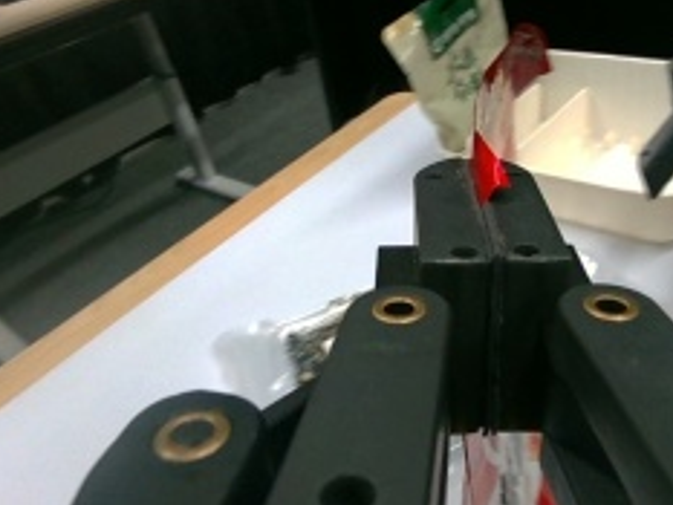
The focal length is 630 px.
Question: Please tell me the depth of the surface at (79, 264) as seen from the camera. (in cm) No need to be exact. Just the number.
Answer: 196

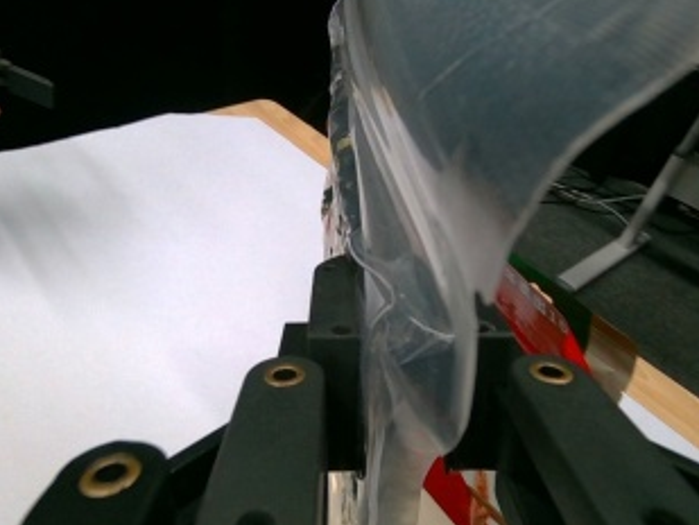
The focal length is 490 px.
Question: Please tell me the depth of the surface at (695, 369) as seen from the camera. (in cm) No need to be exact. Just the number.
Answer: 136

